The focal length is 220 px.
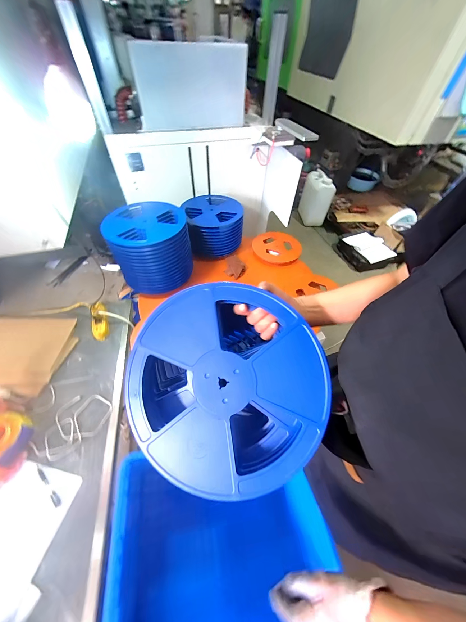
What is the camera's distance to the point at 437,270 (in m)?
0.218

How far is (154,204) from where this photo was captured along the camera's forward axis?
0.967m

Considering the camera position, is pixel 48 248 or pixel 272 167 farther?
pixel 272 167

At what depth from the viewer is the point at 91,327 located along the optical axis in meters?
0.938

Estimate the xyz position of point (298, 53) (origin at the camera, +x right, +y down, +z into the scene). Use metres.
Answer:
(0.554, -2.185, 1.883)

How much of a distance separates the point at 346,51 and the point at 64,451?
291.3 cm

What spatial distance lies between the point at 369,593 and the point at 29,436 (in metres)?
0.893

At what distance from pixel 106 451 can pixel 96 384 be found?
235 millimetres

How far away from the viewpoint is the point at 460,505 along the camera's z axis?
17.3 cm

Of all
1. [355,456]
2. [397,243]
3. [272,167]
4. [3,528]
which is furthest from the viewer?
[397,243]

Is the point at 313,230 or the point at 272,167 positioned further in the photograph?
the point at 313,230

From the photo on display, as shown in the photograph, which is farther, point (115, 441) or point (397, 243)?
point (397, 243)

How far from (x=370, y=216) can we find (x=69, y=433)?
2.737 meters

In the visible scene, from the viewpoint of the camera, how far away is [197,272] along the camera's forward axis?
117.6cm

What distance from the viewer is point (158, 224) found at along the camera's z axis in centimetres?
88.1

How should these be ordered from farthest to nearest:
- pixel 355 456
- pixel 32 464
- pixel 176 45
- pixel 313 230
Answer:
pixel 313 230, pixel 176 45, pixel 32 464, pixel 355 456

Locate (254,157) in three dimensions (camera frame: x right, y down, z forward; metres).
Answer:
(0.114, -0.799, 1.158)

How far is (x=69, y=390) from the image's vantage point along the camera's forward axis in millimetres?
810

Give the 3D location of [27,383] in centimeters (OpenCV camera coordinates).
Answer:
(-72.6, 25.5, 78.4)

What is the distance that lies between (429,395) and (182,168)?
139.9 cm

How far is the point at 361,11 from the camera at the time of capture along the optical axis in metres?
1.514

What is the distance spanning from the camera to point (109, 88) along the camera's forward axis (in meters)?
1.180

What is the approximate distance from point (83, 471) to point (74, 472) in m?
0.025
